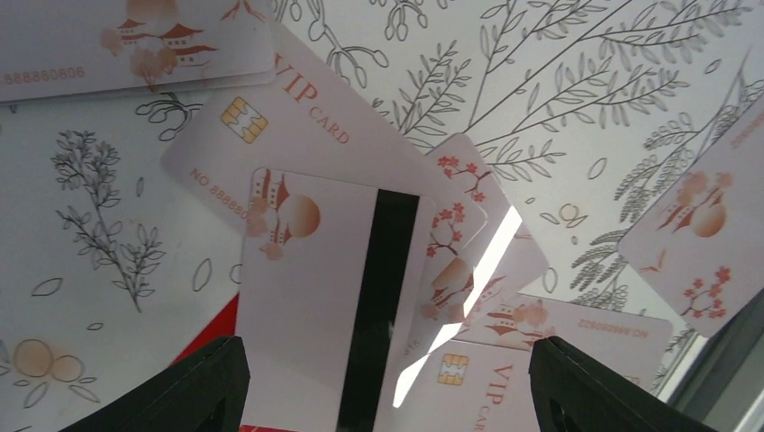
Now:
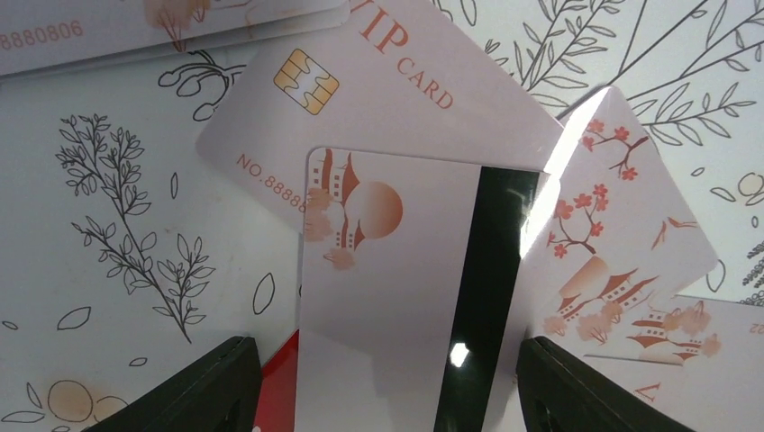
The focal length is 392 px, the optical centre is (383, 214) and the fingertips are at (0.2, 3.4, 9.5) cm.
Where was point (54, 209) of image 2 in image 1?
[43, 199]
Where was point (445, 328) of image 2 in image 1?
[351, 308]
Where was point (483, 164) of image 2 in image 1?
[378, 187]
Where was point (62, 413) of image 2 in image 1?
[25, 368]
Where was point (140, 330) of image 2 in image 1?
[99, 300]
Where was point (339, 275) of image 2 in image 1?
[270, 264]
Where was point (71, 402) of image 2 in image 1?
[34, 359]
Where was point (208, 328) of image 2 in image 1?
[156, 300]
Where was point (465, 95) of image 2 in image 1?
[358, 135]
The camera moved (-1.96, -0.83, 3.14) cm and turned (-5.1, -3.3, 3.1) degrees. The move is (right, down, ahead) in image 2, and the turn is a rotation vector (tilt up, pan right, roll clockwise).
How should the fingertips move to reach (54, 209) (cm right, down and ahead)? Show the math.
Same point in image 1: (43, 199)
Lens distortion: small
With the camera's turn undone = (43, 199) rotated by (5.1, 3.3, -3.1) degrees = (78, 182)
Disparity in y = 182 - 209 = -27 px
Pixels from centre = 182 - 214 = -32 px
Depth = (focal length × move down - pixels from centre × move ahead) / disparity = (392 × (-0.83) - (-32) × 3.14) / (-27) = (-325.36 - (-100.48)) / (-27) = -224.88 / (-27) = 8.3 cm
Right of the camera = (x - centre x) × depth / focal length = (54 - 383) × 8.3 / 392 = -7.0 cm
Down from the camera = (y - centre y) × depth / focal length = (209 - 214) × 8.3 / 392 = -0.1 cm
From the fingertips = (right, down, depth) - fingertips = (-7.0, -0.1, 8.3) - (0.2, 3.4, 9.5) = (-7.2, -3.5, -1.2) cm
Between the fingers? no
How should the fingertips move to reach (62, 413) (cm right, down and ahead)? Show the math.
Same point in image 1: (25, 368)
Lens distortion: small
With the camera's turn undone = (25, 368) rotated by (5.1, 3.3, -3.1) degrees = (82, 340)
Disparity in y = 340 - 413 = -73 px
Pixels from centre = 340 - 214 = 126 px
Depth = (focal length × move down - pixels from centre × move ahead) / disparity = (392 × (-0.83) - 126 × 3.14) / (-73) = (-325.36 - 395.64) / (-73) = -721 / (-73) = 9.9 cm
Right of the camera = (x - centre x) × depth / focal length = (62 - 383) × 9.9 / 392 = -8.1 cm
Down from the camera = (y - centre y) × depth / focal length = (413 - 214) × 9.9 / 392 = 5.0 cm
From the fingertips = (right, down, depth) - fingertips = (-8.1, 5.0, 9.9) - (0.2, 3.4, 9.5) = (-8.3, 1.6, 0.4) cm
Between the fingers? no
